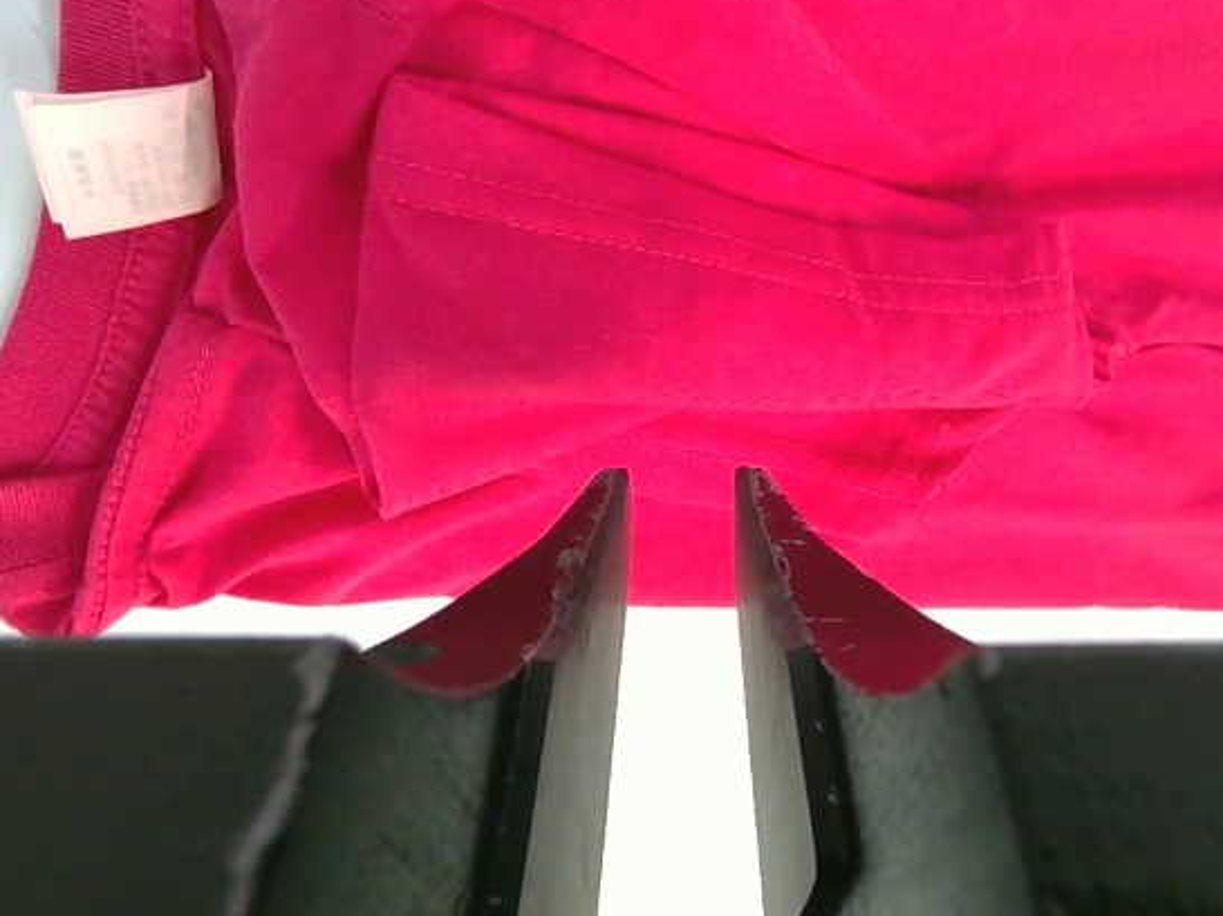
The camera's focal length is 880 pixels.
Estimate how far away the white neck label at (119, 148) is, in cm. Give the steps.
Actual size ≈ 2.5 cm
Endpoints: (114, 92), (128, 230)
Apparent size = √((128 − 114)² + (230 − 92)²) = 139 px
Depth = focal length × actual size / apparent size = 880 × 2.5 / 139 = 15.8 cm
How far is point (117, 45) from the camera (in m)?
0.151
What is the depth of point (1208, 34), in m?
0.207
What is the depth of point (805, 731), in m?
0.071
